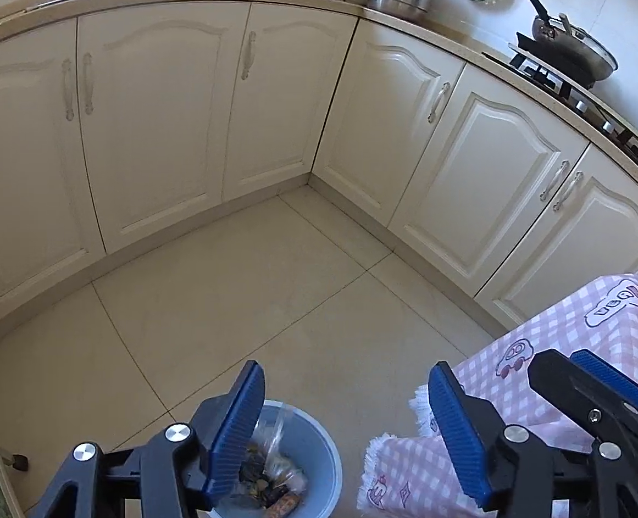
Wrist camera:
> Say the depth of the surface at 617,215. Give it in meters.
approximately 0.630 meters
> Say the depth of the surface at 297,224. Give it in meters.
approximately 1.254 meters
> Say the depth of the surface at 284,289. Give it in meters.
approximately 1.040 meters
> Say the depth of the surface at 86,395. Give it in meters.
approximately 0.655 meters
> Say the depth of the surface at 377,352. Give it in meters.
approximately 0.959 meters
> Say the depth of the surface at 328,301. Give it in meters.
approximately 1.050 meters
